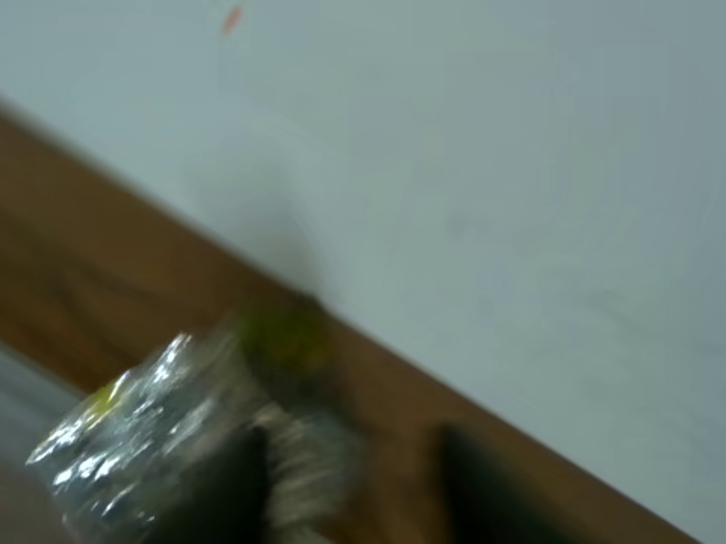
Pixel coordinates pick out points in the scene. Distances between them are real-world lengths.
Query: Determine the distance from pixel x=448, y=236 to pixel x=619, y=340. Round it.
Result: 0.14 m
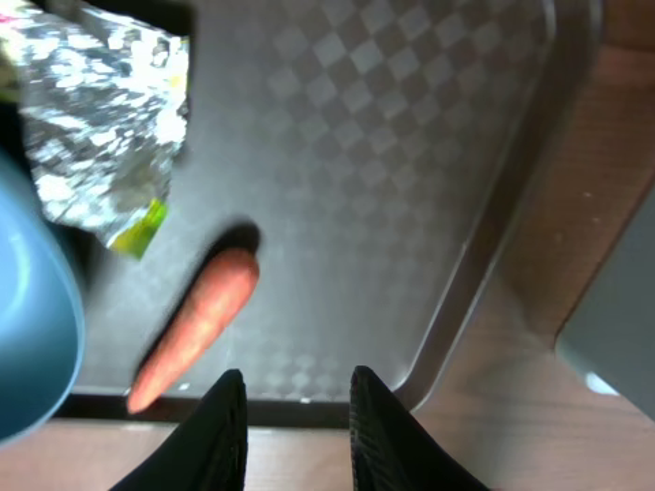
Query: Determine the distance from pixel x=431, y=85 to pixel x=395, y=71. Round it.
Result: 0.02 m
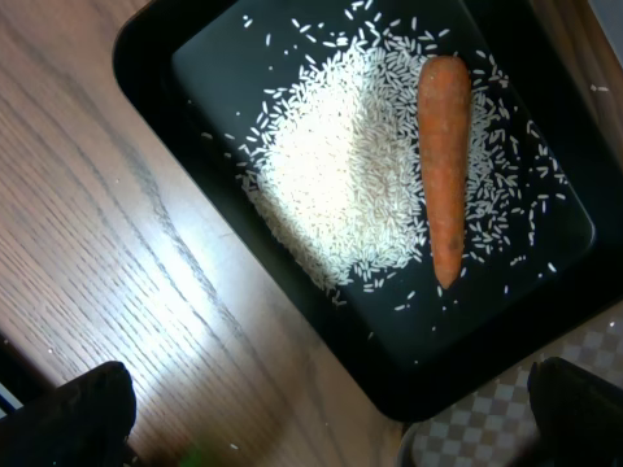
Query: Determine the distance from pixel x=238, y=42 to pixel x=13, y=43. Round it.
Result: 0.13 m
